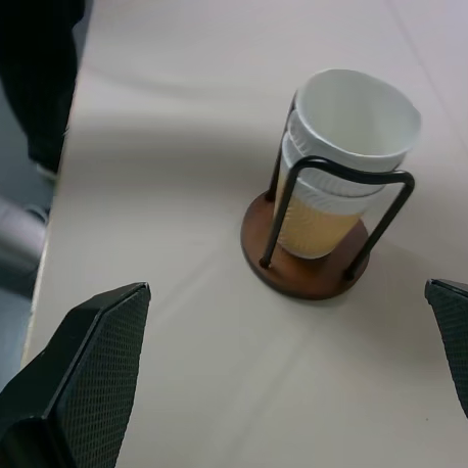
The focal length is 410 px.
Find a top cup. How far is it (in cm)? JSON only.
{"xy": [353, 120], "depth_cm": 25.2}
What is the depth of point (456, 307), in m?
0.091
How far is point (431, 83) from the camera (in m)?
0.469
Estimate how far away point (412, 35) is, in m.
0.522
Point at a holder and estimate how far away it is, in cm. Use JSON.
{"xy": [323, 278], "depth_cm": 29.0}
